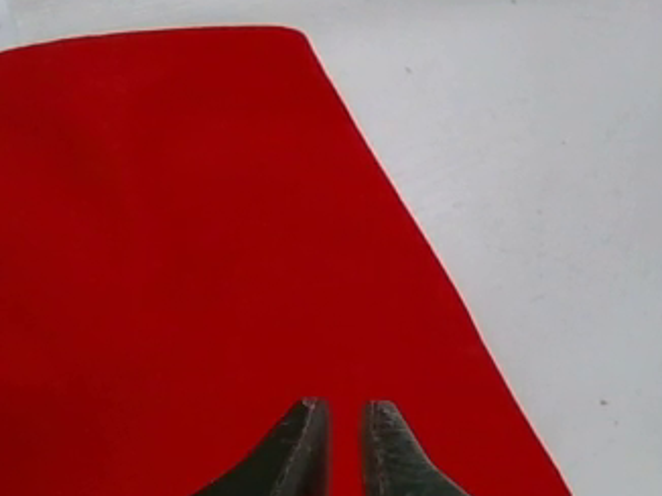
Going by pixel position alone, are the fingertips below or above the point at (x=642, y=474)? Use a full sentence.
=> In the photo, the fingertips are above the point at (x=642, y=474).
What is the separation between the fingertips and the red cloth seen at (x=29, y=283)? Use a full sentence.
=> The red cloth is located 0.166 m from the end effector's fingertips.
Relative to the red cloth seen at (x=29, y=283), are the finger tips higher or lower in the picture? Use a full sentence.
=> The finger tips are lower in the picture.
